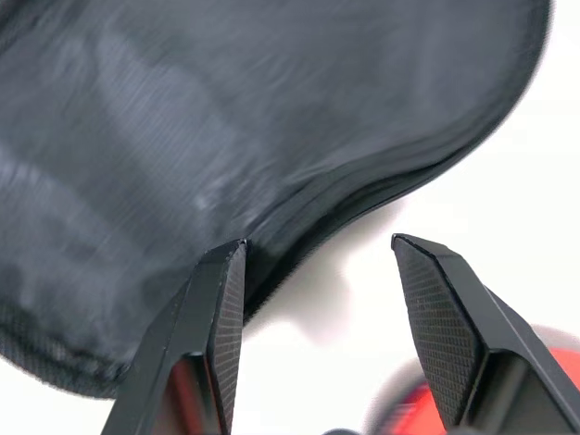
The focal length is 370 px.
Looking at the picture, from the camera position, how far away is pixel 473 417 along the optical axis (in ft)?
0.215

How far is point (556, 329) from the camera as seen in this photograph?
15.6 centimetres

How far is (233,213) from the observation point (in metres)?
0.112

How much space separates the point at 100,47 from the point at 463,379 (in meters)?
0.138

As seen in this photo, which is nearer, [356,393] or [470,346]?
[470,346]

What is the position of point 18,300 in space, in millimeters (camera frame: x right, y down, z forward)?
(-78, 24, 102)

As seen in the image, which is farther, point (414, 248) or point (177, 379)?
point (414, 248)

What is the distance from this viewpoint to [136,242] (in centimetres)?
10.8

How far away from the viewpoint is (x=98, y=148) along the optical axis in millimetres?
113

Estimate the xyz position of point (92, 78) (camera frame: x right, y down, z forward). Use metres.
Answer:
(-0.065, -0.046, 0.117)

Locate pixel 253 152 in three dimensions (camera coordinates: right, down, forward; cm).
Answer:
(-1.2, -2.1, 11.7)

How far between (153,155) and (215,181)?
21 millimetres

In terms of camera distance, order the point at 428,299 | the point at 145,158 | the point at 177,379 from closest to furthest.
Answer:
the point at 177,379, the point at 428,299, the point at 145,158

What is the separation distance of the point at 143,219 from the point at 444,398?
3.58 inches

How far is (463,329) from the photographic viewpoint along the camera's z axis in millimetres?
66

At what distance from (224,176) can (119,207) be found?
0.109ft

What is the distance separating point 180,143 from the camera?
0.375ft

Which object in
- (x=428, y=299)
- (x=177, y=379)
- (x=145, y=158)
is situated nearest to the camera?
(x=177, y=379)

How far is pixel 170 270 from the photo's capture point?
10.8 centimetres

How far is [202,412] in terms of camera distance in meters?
0.065

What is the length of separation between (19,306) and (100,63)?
0.080 meters

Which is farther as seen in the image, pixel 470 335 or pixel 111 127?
pixel 111 127
